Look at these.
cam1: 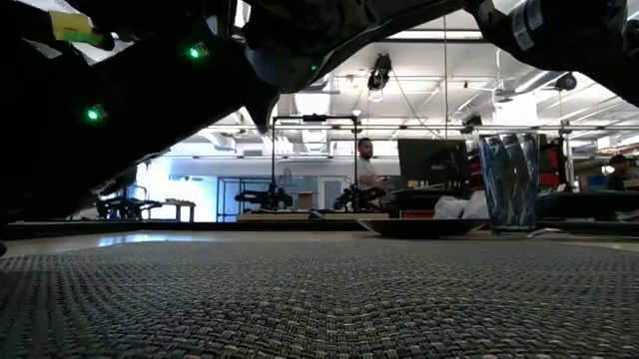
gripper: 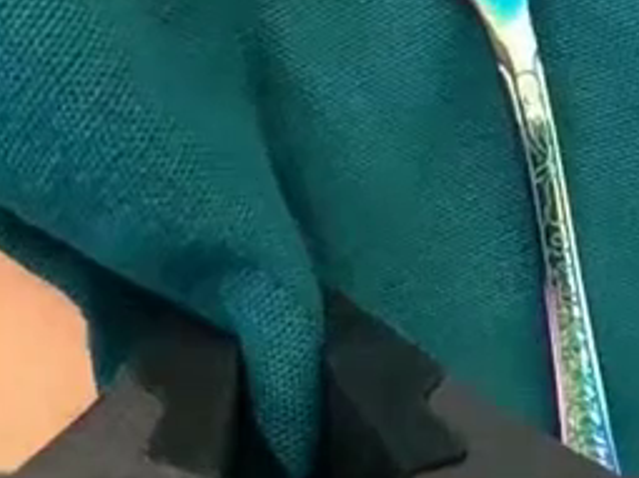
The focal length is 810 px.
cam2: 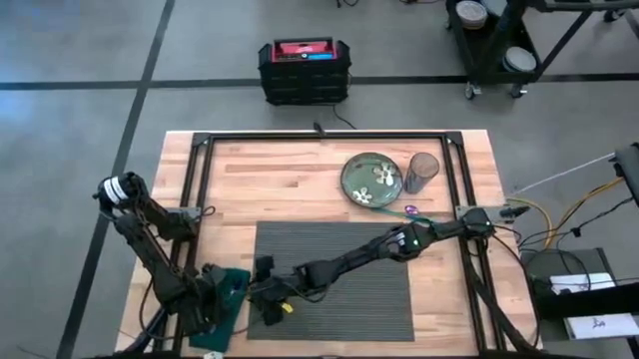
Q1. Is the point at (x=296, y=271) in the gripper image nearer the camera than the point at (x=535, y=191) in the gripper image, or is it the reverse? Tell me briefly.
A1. The point at (x=296, y=271) in the gripper image is closer.

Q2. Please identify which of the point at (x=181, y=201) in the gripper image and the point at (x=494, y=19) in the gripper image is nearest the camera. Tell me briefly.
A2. The point at (x=181, y=201) in the gripper image is closer.

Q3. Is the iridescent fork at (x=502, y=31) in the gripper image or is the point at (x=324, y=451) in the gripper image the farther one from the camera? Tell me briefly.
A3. the iridescent fork at (x=502, y=31) in the gripper image

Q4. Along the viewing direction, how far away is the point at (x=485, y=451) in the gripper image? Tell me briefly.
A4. Somewhere near 6.5 cm.

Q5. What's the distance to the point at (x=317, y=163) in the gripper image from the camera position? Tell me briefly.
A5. Maybe 10.1 cm.

